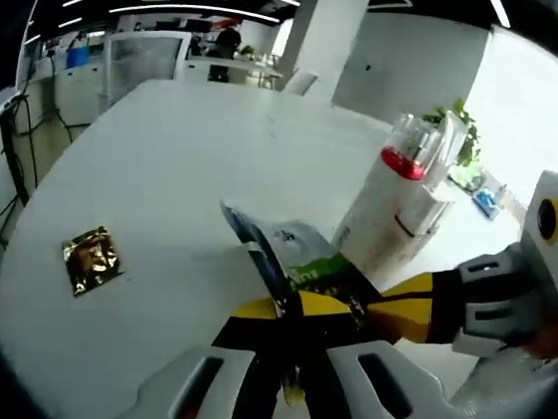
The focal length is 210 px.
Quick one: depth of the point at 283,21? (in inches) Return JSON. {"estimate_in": 135.8}
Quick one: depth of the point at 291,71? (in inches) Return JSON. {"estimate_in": 89.8}
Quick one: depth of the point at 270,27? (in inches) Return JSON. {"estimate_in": 138.6}
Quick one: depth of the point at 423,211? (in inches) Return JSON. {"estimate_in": 5.5}
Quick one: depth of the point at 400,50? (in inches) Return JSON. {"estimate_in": 77.0}
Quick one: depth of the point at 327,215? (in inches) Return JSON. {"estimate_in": 10.9}
